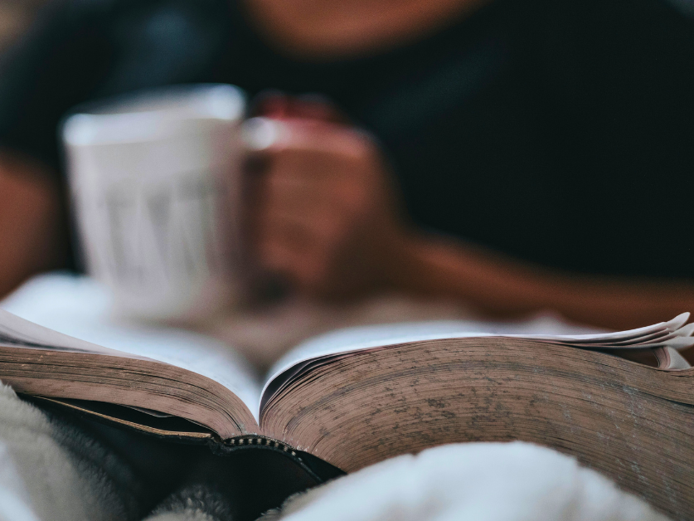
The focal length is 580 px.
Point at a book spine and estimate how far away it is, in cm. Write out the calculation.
Position in the image: (280, 448)
Edges: (212, 440), (343, 472)
Size in pixels = √((343 - 212)² + (472 - 440)²) = 135 px
Physical size ≈ 4.1 cm
Depth = focal length × physical size / size in pixels = 580 × 4.1 / 135 = 17.6 cm
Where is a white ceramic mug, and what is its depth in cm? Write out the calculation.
Position in the image: (161, 198)
Edges: (154, 90), (168, 320)
Size in pixels = √((168 - 154)² + (320 - 90)²) = 230 px
Physical size ≈ 12.3 cm
Depth = focal length × physical size / size in pixels = 580 × 12.3 / 230 = 31.0 cm
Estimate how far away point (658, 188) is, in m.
0.35
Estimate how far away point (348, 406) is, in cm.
17.5
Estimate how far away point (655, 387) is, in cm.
16.5
